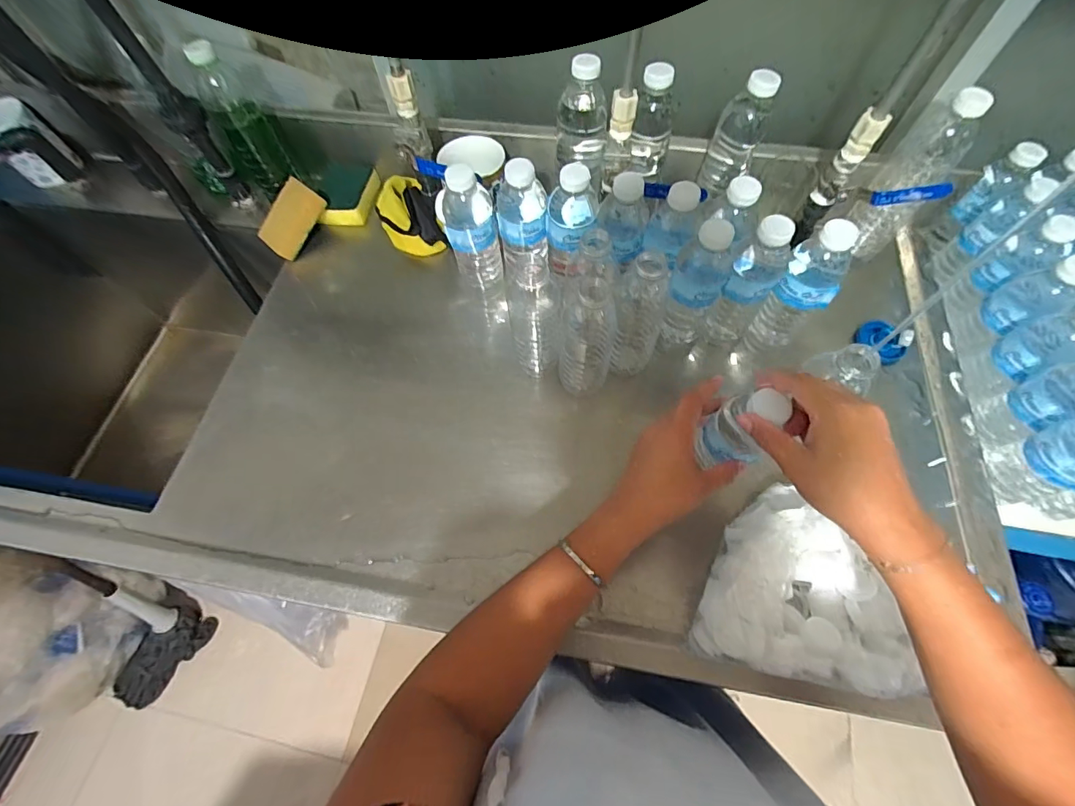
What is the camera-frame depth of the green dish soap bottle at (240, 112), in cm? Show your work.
Edge pixels: (192, 40), (276, 197)
Physical size parallel to the image plane ~ 24.3 cm
Size in the image = sqrt((276 - 192)**2 + (197 - 40)**2) = 178 px
Focal length ~ 460 px
Distance from the camera = focal length * physical size / size in the image = 460 * 24.3 / 178 = 62.8 cm
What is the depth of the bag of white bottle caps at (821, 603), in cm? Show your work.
Edge pixels: (694, 615), (925, 684)
Physical size parallel to the image plane ~ 22.7 cm
Size in the image = sqrt((925 - 694)**2 + (684 - 615)**2) = 241 px
Distance from the camera = focal length * physical size / size in the image = 460 * 22.7 / 241 = 43.3 cm
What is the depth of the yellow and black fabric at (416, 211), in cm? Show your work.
Edge pixels: (395, 175), (425, 257)
Physical size parallel to the image plane ~ 12.8 cm
Size in the image = sqrt((425 - 395)**2 + (257 - 175)**2) = 87 px
Distance from the camera = focal length * physical size / size in the image = 460 * 12.8 / 87 = 67.7 cm
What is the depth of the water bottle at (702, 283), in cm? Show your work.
Edge pixels: (725, 219), (665, 347)
Physical size parallel to the image plane ~ 15.9 cm
Size in the image = sqrt((725 - 665)**2 + (347 - 219)**2) = 141 px
Distance from the camera = focal length * physical size / size in the image = 460 * 15.9 / 141 = 51.9 cm
